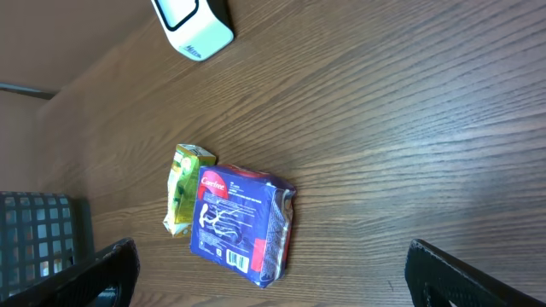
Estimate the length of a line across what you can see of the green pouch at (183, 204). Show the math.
True size ≈ 14.3 cm
Opposite edges: (175, 236), (198, 146)
Size in pixels = √((198 − 175)² + (236 − 146)²) = 93 px
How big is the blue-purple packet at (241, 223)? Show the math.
True size ≈ 11.8 cm
Opposite edges: (234, 270), (249, 171)
Size in pixels = √((249 − 234)² + (270 − 171)²) = 100 px
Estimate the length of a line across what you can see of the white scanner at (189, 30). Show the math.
True size ≈ 10.6 cm
Opposite edges: (164, 30), (234, 30)
Size in pixels = 234 − 164 = 70 px
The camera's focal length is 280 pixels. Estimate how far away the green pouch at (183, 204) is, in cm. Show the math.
Distance from the camera = focal length × true size ÷ size in pixels = 280 × 14.3 ÷ 93 = 43.1 cm
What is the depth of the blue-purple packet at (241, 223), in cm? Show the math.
Distance from the camera = focal length × true size ÷ size in pixels = 280 × 11.8 ÷ 100 = 33.0 cm
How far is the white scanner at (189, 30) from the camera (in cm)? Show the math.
Distance from the camera = focal length × true size ÷ size in pixels = 280 × 10.6 ÷ 70 = 42.4 cm
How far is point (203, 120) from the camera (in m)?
0.45
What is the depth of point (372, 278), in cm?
29.3
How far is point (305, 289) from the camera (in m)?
0.34
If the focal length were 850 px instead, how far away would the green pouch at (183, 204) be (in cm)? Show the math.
Distance from the camera = focal length × true size ÷ size in pixels = 850 × 14.3 ÷ 93 = 130.7 cm
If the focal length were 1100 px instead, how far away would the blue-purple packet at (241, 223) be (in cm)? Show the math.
Distance from the camera = focal length × true size ÷ size in pixels = 1100 × 11.8 ÷ 100 = 129.8 cm
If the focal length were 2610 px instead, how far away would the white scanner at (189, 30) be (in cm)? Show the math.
Distance from the camera = focal length × true size ÷ size in pixels = 2610 × 10.6 ÷ 70 = 395.2 cm
